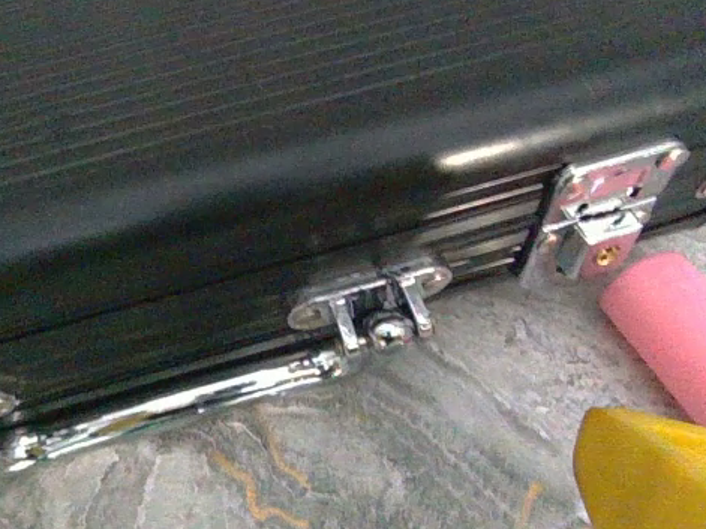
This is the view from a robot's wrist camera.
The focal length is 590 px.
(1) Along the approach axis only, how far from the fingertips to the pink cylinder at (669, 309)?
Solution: 1.6 inches
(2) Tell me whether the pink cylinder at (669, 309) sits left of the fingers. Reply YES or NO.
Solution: NO
